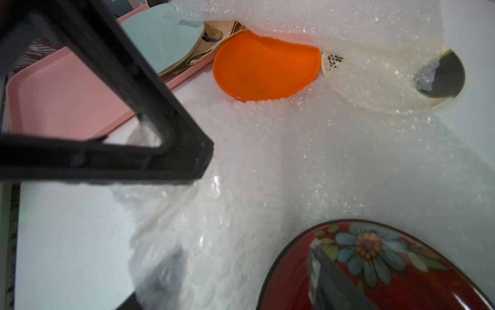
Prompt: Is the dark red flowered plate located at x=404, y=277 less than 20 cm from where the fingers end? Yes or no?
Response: Yes.

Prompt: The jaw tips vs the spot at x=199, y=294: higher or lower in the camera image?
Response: Higher.

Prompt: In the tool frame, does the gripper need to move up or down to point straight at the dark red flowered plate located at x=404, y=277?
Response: down

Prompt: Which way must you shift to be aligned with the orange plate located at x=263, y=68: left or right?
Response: right

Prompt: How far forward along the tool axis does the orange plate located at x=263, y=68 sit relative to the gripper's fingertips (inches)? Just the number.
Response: 8.5

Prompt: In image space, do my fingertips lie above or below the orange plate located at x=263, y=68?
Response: Below.

